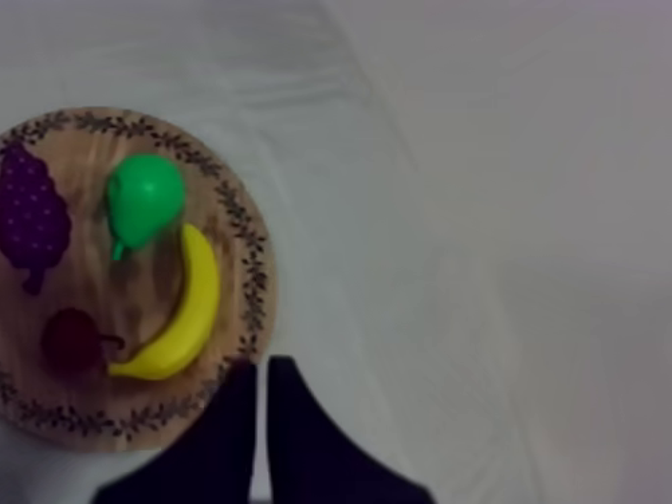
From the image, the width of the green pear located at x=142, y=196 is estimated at 0.06 m.
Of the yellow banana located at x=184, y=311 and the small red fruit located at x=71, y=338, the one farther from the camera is the yellow banana.
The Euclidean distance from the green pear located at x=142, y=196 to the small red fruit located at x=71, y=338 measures 0.13 m.
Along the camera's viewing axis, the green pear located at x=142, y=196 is 0.41 m out.
